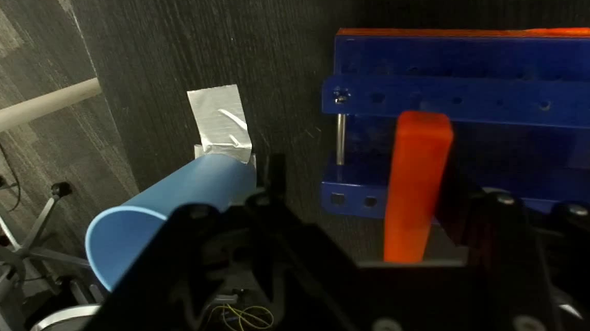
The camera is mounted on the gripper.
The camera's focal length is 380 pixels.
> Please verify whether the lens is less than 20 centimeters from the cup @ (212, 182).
No
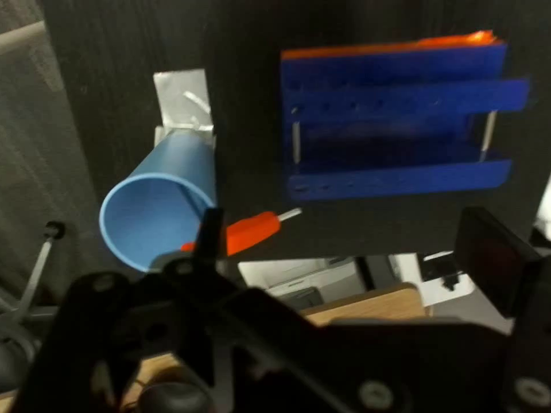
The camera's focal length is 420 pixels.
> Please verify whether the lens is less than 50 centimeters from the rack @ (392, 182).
Yes
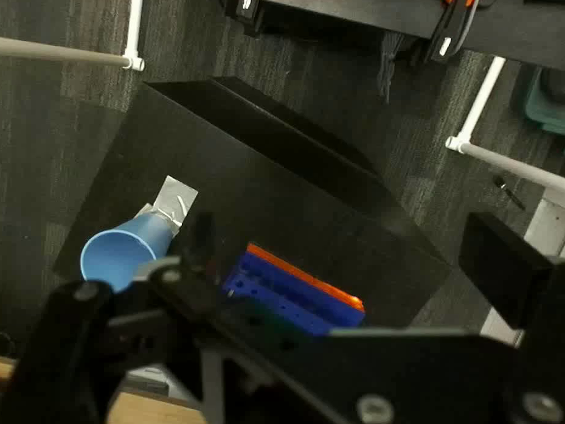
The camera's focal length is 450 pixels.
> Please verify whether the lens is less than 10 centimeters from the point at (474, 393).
Yes
